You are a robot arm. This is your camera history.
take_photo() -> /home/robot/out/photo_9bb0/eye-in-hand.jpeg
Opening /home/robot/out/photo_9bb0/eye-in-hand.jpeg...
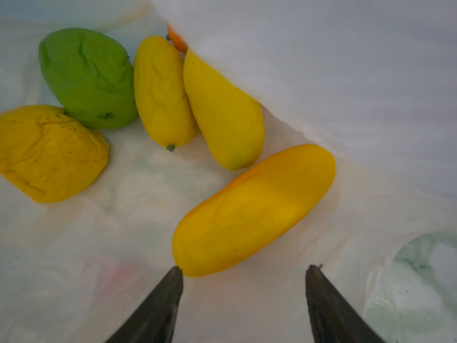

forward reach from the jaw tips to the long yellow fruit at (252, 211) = 3cm.
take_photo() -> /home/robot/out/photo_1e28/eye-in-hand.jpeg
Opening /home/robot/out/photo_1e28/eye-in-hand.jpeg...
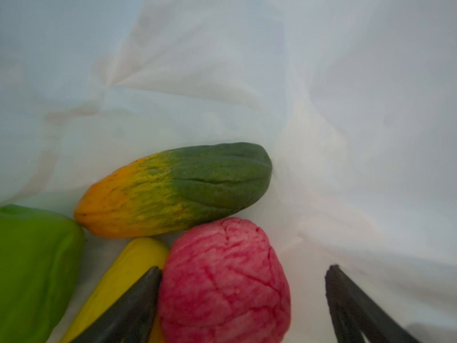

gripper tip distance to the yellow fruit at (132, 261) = 6cm.
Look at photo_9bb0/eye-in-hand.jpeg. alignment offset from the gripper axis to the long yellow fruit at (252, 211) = Right 1cm, up 1cm.
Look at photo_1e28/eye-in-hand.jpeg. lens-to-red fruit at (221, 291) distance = 8cm.
